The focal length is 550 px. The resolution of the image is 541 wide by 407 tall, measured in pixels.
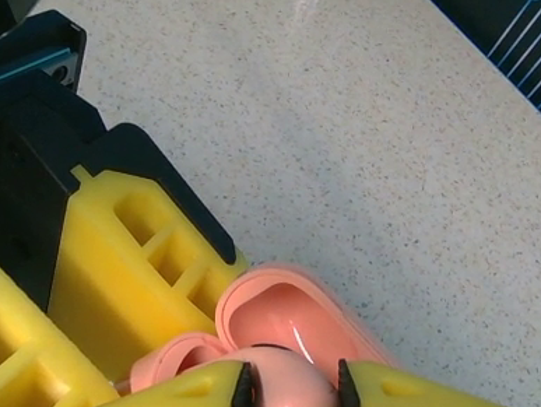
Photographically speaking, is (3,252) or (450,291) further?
(450,291)

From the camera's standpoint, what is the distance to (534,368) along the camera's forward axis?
16.82 inches

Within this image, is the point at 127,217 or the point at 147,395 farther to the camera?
the point at 127,217

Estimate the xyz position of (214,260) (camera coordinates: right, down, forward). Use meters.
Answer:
(-0.012, 0.012, 0.119)

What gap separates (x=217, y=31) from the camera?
55.8 cm

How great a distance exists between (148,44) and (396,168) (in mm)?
264

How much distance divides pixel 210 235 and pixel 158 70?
1.369 feet

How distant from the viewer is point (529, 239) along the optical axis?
0.503 metres

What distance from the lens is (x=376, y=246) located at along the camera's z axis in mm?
455

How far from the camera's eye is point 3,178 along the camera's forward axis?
11.4 centimetres

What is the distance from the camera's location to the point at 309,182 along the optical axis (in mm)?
477

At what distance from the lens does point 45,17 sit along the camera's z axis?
0.128 meters

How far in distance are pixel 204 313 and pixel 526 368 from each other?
39.1 centimetres

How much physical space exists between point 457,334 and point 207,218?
0.359 m

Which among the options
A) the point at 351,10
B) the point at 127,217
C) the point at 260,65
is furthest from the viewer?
the point at 351,10

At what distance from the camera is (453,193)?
51.2 cm

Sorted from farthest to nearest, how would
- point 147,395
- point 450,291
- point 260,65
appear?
point 260,65 > point 450,291 > point 147,395

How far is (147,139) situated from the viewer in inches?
4.77

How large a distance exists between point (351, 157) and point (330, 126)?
39 mm

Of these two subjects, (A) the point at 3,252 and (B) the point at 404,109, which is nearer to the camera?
(A) the point at 3,252

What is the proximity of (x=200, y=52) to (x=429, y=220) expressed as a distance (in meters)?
0.271

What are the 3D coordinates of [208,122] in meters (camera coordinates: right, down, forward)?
(-0.054, -0.072, 0.487)

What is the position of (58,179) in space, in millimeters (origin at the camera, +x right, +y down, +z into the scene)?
(-40, -5, 104)
